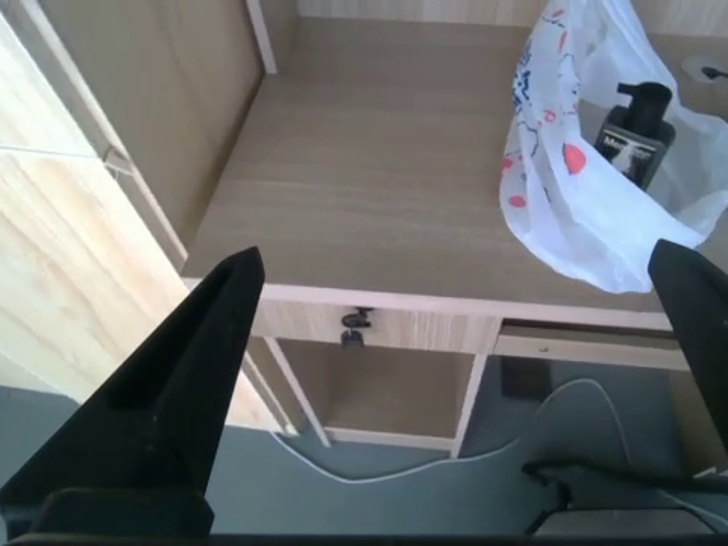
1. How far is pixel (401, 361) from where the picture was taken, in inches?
41.3 in
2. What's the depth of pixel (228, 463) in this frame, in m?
1.074 m
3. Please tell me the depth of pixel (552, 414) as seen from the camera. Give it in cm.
106.9 cm
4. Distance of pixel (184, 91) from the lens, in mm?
514 mm
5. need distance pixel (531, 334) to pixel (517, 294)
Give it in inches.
3.9 in
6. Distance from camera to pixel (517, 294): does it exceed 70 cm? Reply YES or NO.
NO
